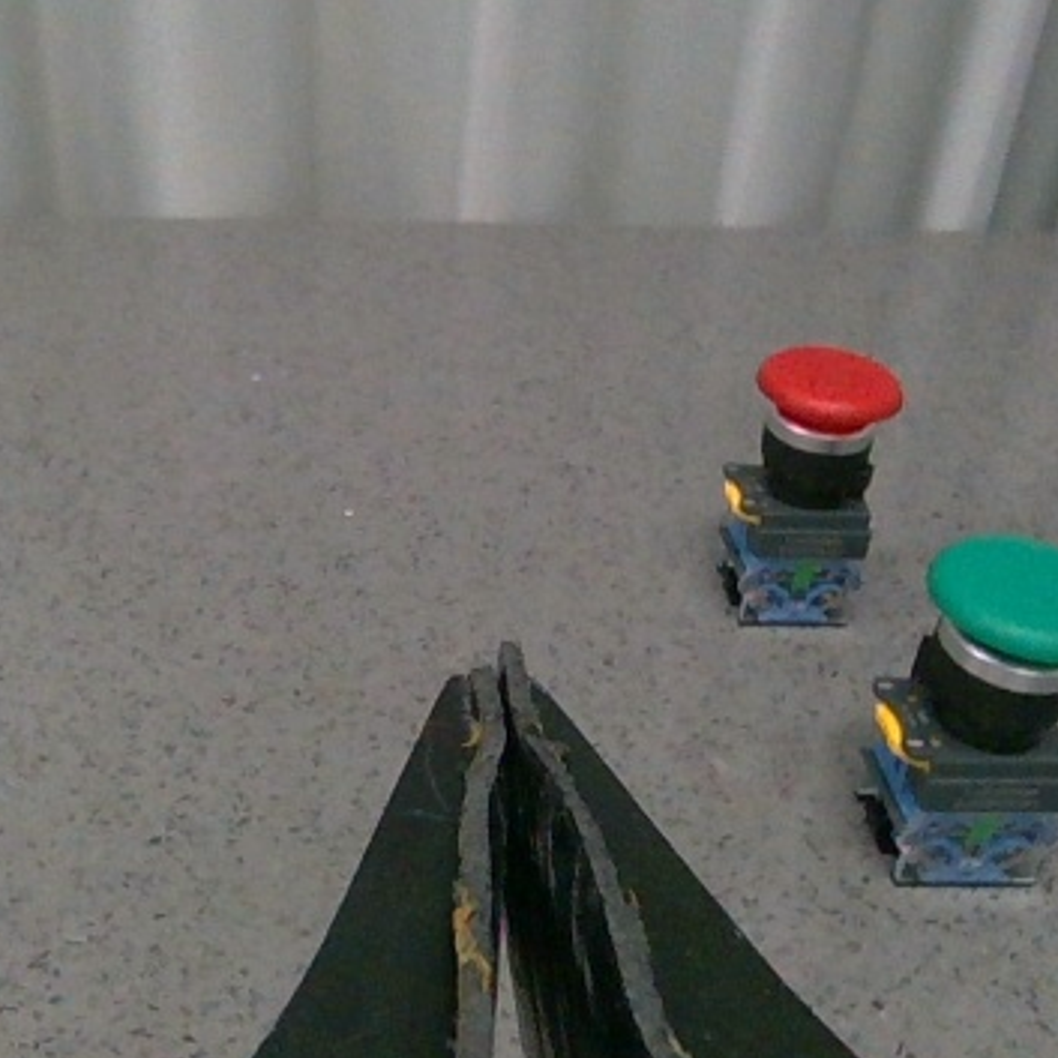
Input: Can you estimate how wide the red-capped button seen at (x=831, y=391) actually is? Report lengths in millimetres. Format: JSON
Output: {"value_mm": 36}
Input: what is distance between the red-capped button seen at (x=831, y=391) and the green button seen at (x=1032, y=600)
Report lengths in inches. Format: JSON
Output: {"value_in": 3.6}
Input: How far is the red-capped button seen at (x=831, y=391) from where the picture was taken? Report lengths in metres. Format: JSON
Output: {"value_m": 0.317}
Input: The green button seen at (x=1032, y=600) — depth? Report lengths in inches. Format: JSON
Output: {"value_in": 9.3}
